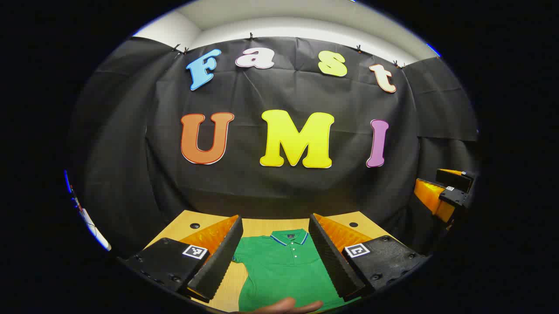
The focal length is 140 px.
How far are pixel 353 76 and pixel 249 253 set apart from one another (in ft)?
3.662

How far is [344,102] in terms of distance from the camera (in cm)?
61.2

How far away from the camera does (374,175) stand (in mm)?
640

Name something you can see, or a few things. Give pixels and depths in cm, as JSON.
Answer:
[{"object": "green short-sleeved polo shirt", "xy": [283, 266], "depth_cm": 34.6}]

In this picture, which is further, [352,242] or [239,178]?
[239,178]

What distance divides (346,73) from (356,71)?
0.295ft

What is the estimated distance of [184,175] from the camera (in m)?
0.607

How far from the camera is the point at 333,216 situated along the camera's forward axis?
0.674 meters

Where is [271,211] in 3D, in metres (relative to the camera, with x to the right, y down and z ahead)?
(-0.033, 0.294, 0.665)

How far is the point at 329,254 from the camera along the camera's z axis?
7.6 cm

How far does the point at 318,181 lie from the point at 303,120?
332 mm

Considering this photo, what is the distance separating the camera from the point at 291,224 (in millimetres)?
631

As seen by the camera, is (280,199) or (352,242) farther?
(280,199)

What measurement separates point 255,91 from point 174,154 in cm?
56.0

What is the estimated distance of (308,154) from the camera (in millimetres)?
623

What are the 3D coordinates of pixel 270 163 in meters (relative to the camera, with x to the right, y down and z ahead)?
(-0.033, 0.013, 0.628)

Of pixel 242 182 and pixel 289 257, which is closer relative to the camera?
pixel 289 257

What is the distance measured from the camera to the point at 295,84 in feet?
1.985
